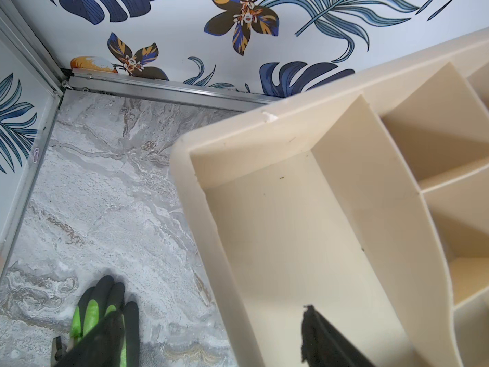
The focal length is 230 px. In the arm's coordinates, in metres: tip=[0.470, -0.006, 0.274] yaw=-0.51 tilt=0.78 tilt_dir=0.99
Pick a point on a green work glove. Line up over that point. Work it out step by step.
Green work glove: at (94, 313)
Where the gripper would land: (203, 286)
Error right in the picture: about -0.146 m
Error up in the picture: about -0.029 m
Picture right, in the arm's axes = (cos(yaw), sin(yaw)) = (cos(-0.51), sin(-0.51)) = (0.873, -0.488)
Picture up, in the arm's axes = (-sin(yaw), cos(yaw)) = (0.488, 0.873)
Move = error right * picture right + error up * picture up = -0.146 * (0.873, -0.488) + (-0.029) * (0.488, 0.873) = (-0.142, 0.046) m
Goal = tip + move = (0.470, -0.006) + (-0.142, 0.046) = (0.328, 0.040) m
Length of the move = sqrt((-0.142)^2 + 0.046^2) = 0.149 m
Already lined up (within 0.02 m)? 0.149 >= 0.02, so no
